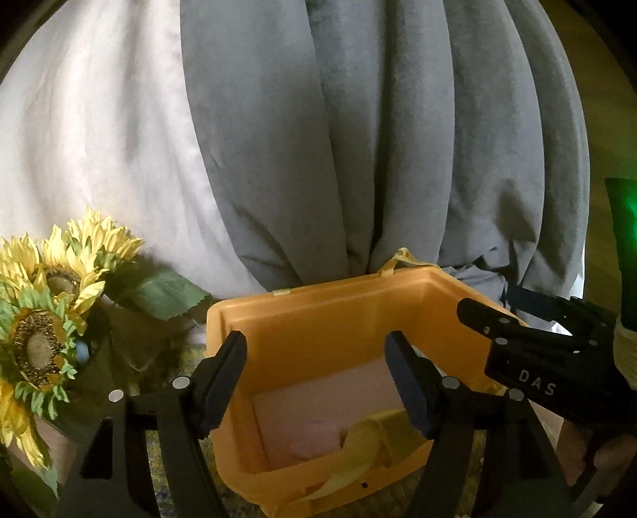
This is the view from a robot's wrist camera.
The depth of the orange plastic bin near (318, 297) is 26.4 cm.
From the viewpoint of this photo, the point at (311, 261) is 30.8 cm away.
Checking the point at (360, 250) against the point at (193, 296), the farther from the camera turns out to be the point at (360, 250).
Relative to the camera, the point at (236, 290) sits at a depth of 34.2 cm.
Comparing the point at (459, 400) with the point at (170, 93), the object at greater depth is the point at (170, 93).
The 3D distance between the point at (293, 125) and the point at (236, 290) comes to 23.6 cm.
Taking depth into account, the orange plastic bin near (318, 297) and the point at (459, 400) are 20.7 cm apart.
